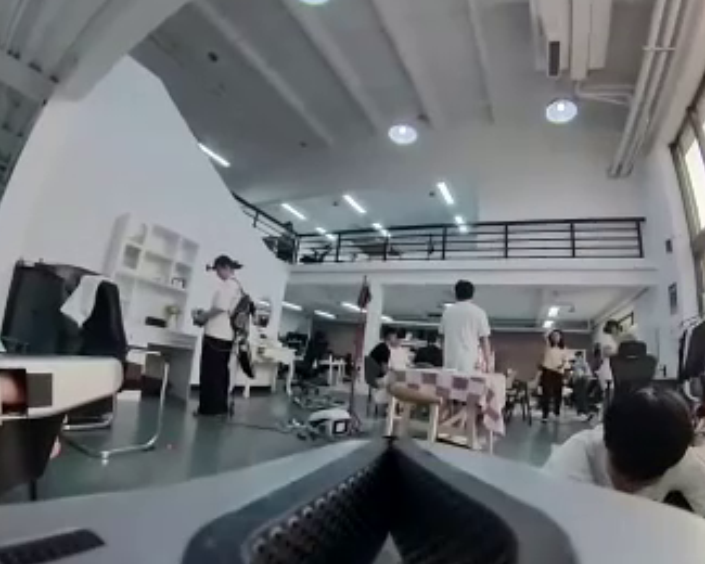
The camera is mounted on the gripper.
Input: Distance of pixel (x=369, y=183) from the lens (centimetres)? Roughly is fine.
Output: 701 cm
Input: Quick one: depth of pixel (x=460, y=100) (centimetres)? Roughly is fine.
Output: 581 cm
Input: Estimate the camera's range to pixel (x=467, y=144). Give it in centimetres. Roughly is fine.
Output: 615 cm
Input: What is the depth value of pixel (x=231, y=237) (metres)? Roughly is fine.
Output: 4.41 m
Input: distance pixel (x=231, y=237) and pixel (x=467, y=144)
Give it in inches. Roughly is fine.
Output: 193 in
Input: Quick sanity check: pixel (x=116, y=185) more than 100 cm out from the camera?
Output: yes
